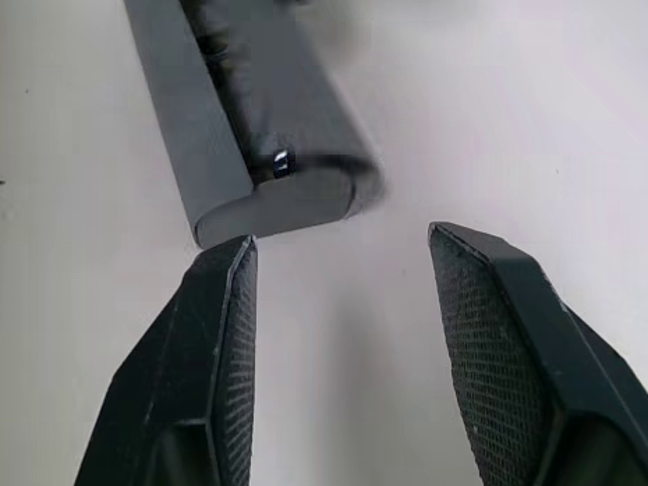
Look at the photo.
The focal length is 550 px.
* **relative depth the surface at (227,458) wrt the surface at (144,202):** -13 centimeters
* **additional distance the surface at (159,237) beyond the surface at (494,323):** 12 centimeters
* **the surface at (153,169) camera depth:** 20 centimeters
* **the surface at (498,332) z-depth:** 7 centimeters
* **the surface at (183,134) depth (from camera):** 19 centimeters
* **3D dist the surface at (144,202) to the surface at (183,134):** 3 centimeters
